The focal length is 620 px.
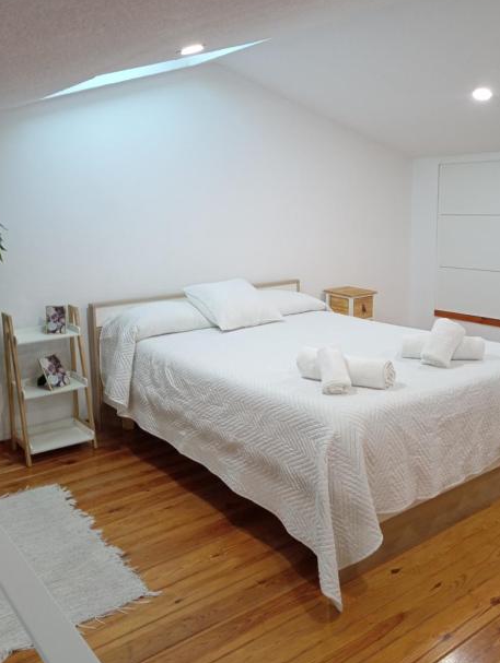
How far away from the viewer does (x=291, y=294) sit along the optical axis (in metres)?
4.37

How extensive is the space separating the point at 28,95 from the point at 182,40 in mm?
995

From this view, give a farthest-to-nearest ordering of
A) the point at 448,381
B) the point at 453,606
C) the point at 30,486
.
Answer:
the point at 30,486 > the point at 448,381 > the point at 453,606

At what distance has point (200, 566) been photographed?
8.38 feet

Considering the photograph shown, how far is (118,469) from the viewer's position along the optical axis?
3.44 metres

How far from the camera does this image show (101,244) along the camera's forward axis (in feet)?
12.6

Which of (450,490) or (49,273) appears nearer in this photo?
(450,490)

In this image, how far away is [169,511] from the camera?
298 centimetres

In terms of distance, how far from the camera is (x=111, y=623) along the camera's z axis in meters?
2.24

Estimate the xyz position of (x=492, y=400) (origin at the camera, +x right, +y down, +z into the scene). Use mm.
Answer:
(1083, 306, 2776)

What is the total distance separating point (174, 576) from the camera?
8.18 feet

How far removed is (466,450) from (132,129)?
2694 millimetres

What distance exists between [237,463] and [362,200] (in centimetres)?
309

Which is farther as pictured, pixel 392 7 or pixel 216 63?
pixel 216 63

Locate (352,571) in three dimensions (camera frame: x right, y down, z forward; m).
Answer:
(0.40, 0.92, 2.44)

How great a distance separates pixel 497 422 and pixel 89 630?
6.12 feet

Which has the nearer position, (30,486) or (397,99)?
(30,486)

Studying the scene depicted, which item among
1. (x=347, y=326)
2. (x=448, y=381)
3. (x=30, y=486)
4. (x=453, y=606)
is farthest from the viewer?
(x=347, y=326)

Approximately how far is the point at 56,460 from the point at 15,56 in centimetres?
258

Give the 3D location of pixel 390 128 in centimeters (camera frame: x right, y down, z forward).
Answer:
(109, -159, 476)

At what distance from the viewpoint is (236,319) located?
12.4ft

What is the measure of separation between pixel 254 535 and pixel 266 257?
7.75ft

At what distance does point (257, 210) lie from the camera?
14.8 feet
